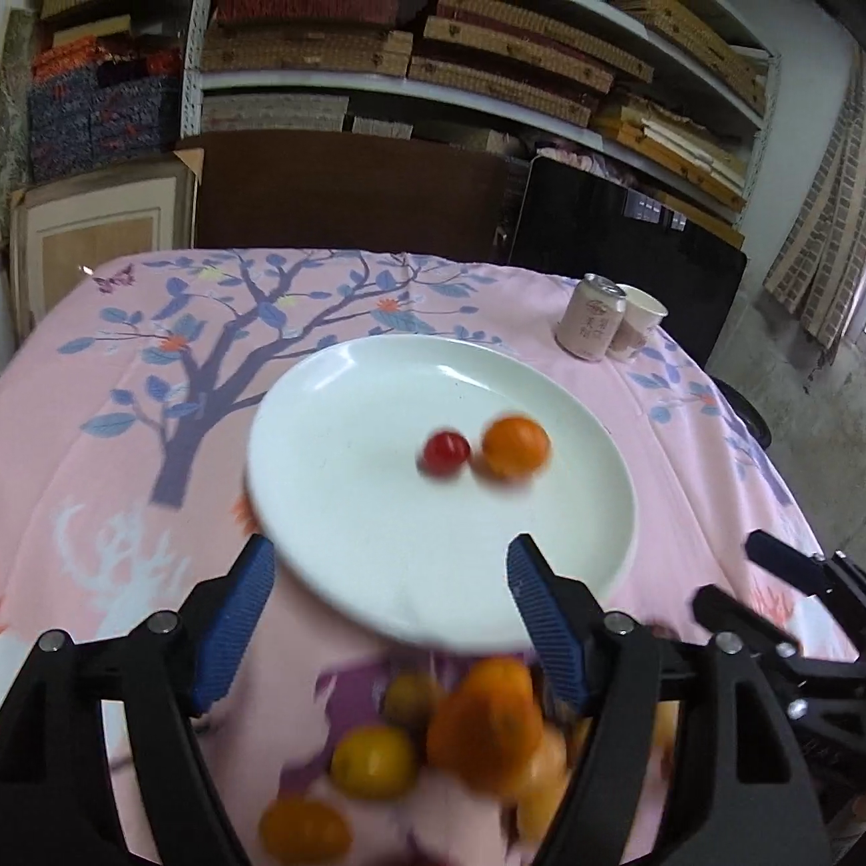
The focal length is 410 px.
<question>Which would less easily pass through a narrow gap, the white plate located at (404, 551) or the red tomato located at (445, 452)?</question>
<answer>the white plate</answer>
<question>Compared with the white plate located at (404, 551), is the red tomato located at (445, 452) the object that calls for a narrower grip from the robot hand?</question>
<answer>yes</answer>
